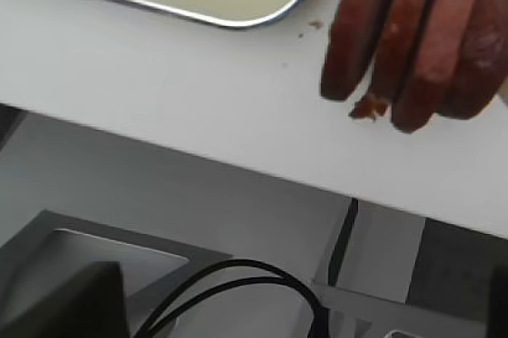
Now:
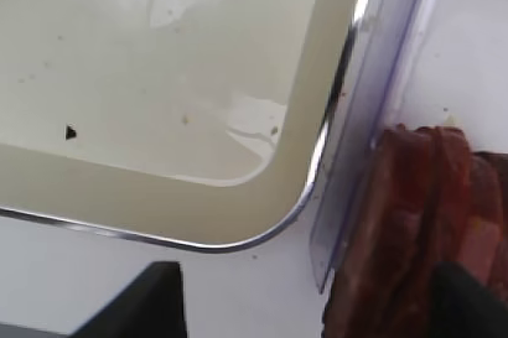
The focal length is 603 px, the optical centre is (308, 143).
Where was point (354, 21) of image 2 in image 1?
out of view
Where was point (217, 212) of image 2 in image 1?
[242, 3]
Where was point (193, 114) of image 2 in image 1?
out of view
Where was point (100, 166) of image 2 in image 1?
out of view
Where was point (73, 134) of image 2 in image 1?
out of view
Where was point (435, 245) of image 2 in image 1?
out of view
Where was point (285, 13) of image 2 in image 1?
out of view
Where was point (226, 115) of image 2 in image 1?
out of view
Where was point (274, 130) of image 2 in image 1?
out of view
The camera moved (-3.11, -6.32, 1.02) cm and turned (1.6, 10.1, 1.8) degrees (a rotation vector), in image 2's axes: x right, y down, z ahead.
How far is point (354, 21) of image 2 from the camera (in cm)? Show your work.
Match in image 1: out of view, so can't triangulate
Depth by eye: about 16.1 cm
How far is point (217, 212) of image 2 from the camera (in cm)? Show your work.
Match in image 1: (242, 3)
Lens distortion: small
Corrected for the turn = (242, 3) rotated by (-1.6, -10.1, -1.8) degrees = (128, 20)
Disparity in y = 20 - 212 = -192 px
Pixels from centre = 20 - 143 = -123 px
Depth = (focal length * move down - pixels from centre * move ahead) / disparity = (603 * (-6.32) - (-123) * 1.02) / (-192) = (-3810.96 - (-125.46)) / (-192) = -3685.5 / (-192) = 19.2 cm
